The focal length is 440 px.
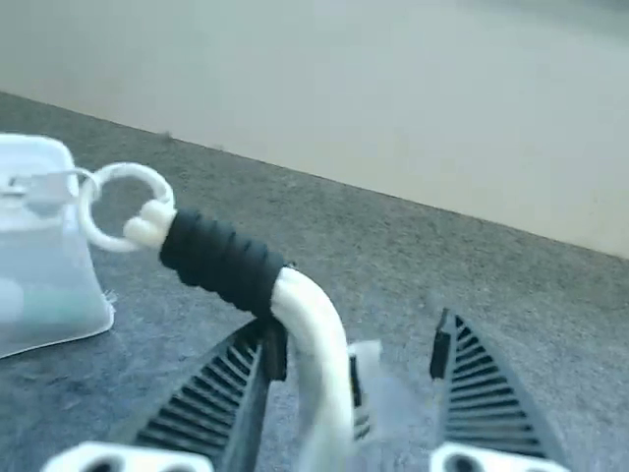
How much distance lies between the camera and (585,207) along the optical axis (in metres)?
0.468

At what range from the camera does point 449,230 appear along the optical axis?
46.7 centimetres

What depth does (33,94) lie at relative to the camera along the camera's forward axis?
1.720ft

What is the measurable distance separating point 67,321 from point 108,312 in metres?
0.028

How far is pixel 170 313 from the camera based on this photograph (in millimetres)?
319

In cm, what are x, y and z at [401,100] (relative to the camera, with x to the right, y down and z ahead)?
(7.4, -13.5, 44.1)

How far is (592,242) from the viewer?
19.24 inches

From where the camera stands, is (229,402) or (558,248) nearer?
(229,402)

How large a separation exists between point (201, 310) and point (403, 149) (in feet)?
0.882

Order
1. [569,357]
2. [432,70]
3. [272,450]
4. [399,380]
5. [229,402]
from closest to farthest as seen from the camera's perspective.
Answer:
[229,402] → [272,450] → [399,380] → [569,357] → [432,70]

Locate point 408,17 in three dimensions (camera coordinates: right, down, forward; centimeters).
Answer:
(7.3, -19.4, 39.4)

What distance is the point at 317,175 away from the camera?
510 mm

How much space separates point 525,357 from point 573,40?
270 mm

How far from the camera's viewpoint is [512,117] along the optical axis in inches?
16.88

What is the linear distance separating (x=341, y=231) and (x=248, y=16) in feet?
0.732

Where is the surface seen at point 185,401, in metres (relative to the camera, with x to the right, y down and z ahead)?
(-0.028, 0.033, 0.089)

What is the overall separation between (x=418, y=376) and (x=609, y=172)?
300 mm

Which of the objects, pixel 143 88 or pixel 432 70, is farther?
pixel 143 88

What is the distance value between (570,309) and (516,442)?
37.2cm

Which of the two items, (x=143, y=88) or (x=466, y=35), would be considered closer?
(x=466, y=35)

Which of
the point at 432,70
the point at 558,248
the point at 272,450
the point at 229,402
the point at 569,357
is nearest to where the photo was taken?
the point at 229,402

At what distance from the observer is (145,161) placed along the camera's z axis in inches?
18.52

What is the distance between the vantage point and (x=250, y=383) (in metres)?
0.099
